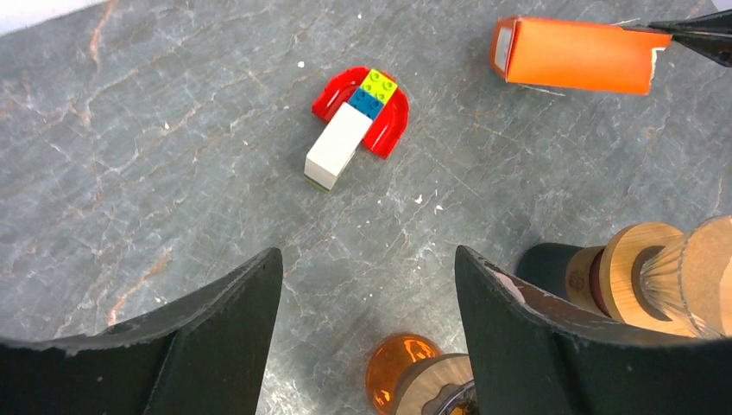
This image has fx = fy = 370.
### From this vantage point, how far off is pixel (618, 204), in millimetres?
480 mm

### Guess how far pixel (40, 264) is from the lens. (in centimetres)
33.7 cm

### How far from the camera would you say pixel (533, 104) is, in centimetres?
48.0 cm

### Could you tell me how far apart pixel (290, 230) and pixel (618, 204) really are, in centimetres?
41.6 cm

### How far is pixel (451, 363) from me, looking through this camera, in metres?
0.256 m

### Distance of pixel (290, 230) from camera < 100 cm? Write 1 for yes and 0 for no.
1

